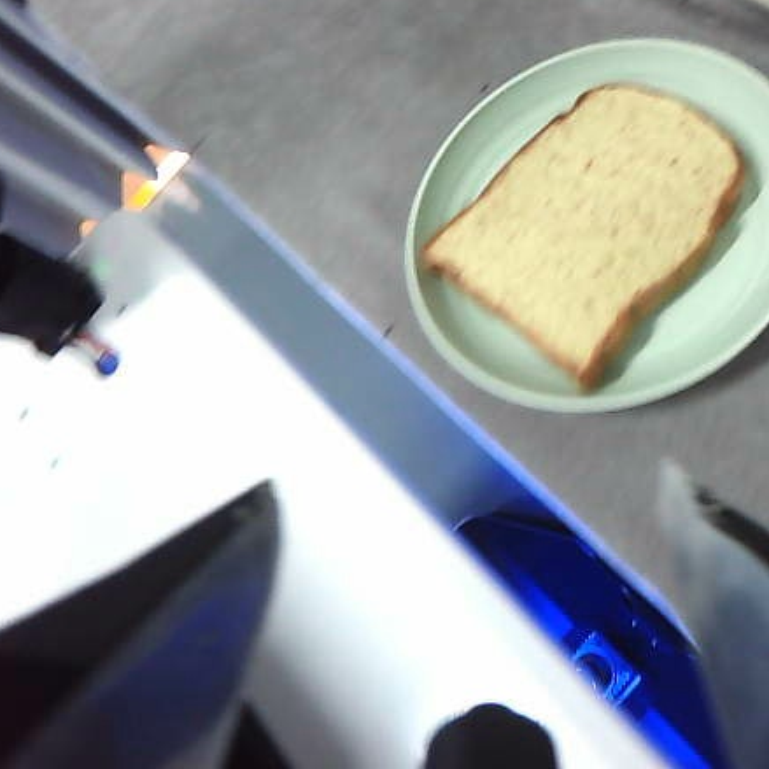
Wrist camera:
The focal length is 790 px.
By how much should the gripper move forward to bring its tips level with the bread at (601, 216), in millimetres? Around 260 mm to go.
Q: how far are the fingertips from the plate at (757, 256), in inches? I'd put it at 11 in.
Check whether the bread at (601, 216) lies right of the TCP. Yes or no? yes
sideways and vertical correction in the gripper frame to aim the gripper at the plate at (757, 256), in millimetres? Go 129 mm to the right and 21 mm down.
